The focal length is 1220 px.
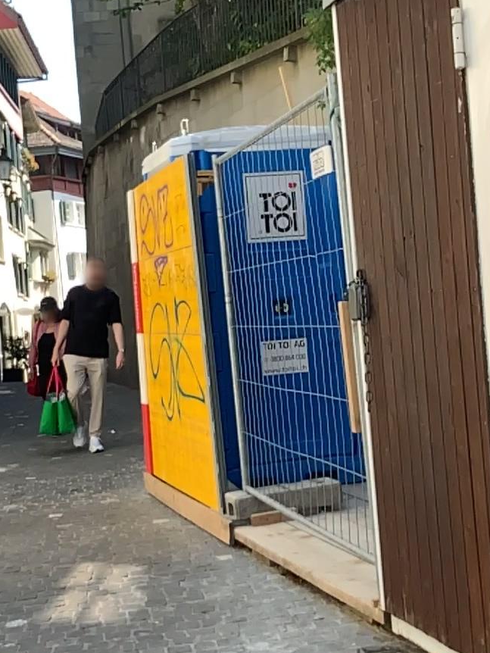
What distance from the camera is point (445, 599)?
12.8ft

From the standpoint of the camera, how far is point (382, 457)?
13.2 ft

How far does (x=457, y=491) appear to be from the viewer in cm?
377

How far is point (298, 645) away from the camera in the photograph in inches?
177

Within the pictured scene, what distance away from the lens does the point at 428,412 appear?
3.82m

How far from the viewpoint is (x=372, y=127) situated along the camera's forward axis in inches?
163

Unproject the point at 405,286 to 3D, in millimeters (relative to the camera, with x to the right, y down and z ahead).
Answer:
(512, -125, 3871)

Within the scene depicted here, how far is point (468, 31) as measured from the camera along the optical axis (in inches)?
135

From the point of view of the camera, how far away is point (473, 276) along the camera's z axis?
140 inches

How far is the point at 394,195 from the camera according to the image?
3924 mm
